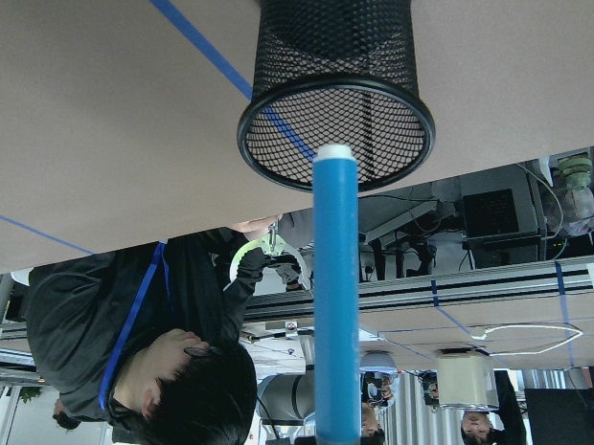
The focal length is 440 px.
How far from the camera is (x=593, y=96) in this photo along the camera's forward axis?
303 mm

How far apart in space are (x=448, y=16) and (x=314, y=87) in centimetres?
12.9

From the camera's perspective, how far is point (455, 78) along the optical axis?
29.4 centimetres

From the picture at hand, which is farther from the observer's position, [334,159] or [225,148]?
[225,148]

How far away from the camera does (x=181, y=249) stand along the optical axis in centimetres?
103.4

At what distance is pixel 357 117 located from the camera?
0.798 ft

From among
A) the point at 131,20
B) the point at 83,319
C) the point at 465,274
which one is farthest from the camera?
the point at 465,274

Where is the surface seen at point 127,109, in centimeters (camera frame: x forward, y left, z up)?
(33.9, 12.9, 8.7)

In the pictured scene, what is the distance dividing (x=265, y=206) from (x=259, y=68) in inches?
11.26

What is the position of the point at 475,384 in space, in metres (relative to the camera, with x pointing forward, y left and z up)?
(1.430, -0.579, -0.526)

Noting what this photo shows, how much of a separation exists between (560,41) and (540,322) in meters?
0.994

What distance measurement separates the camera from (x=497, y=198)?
1422 millimetres

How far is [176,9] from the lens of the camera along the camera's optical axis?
25.3cm

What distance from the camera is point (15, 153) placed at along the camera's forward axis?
40.3 cm

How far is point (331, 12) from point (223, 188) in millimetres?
278

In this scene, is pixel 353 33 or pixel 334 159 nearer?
pixel 334 159

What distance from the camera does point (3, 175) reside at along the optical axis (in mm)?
442

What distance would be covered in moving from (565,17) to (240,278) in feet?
3.087

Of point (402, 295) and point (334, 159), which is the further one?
point (402, 295)

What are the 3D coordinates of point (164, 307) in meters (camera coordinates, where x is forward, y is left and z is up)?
(0.976, 0.292, -0.188)

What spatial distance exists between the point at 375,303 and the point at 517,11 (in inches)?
34.06

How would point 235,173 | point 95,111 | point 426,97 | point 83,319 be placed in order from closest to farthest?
point 426,97 → point 95,111 → point 235,173 → point 83,319

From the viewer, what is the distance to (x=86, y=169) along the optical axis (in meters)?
0.426
